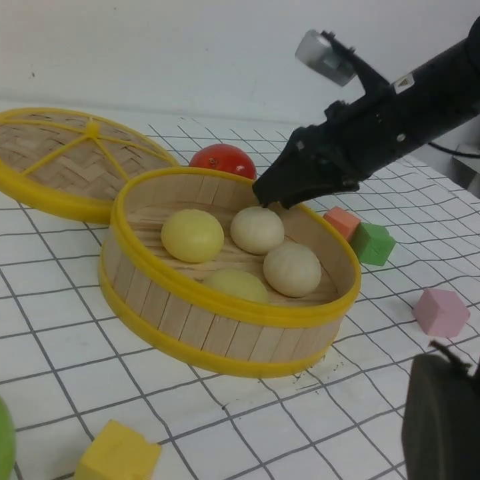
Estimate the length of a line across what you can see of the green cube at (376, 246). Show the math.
True span ≈ 4.5 cm
Endpoints: (353, 234), (389, 253)
Span in the image = √((389 − 353)² + (253 − 234)²) = 41 px
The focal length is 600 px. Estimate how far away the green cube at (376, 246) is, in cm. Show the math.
Distance = focal length × true span ÷ span in the image = 600 × 4.5 ÷ 41 = 65.9 cm
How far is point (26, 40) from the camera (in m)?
0.707
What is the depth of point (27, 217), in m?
0.536
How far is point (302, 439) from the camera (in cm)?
42.6
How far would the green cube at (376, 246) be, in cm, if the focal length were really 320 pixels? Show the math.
Distance = focal length × true span ÷ span in the image = 320 × 4.5 ÷ 41 = 35.1 cm
